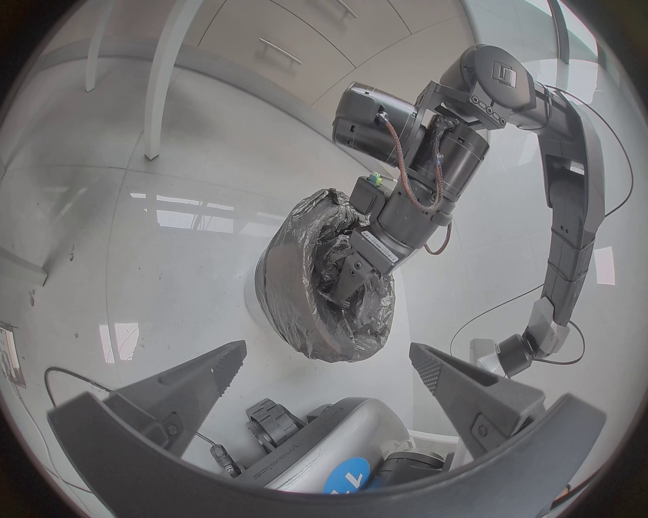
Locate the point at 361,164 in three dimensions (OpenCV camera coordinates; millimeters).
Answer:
(237, -599, 1014)

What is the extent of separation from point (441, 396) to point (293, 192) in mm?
580

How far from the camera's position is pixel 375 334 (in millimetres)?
263

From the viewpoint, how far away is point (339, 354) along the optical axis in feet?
0.620

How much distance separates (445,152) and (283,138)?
62.6 centimetres

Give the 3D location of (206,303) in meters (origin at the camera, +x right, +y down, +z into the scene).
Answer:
(-0.233, 0.088, 0.302)

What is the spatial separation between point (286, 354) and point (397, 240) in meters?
0.390

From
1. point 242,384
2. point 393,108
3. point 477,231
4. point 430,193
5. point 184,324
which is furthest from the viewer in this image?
point 477,231

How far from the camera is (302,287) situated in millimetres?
182

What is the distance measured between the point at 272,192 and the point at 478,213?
1039mm

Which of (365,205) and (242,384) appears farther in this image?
(242,384)

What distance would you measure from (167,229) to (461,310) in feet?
4.136

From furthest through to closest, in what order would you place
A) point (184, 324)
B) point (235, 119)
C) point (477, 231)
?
1. point (477, 231)
2. point (235, 119)
3. point (184, 324)

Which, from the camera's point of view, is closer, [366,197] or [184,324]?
[366,197]

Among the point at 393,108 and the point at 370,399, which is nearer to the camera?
the point at 393,108

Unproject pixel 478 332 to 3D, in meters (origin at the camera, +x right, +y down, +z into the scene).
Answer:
(0.867, 0.413, 0.734)

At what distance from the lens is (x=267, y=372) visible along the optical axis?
0.351 meters

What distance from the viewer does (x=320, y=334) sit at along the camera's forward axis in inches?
7.13

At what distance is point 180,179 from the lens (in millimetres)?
297

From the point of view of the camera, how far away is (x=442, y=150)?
0.349 feet

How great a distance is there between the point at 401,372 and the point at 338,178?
3.533ft

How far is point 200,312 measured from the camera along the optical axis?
29.0 cm

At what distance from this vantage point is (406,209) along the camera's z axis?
0.140 m
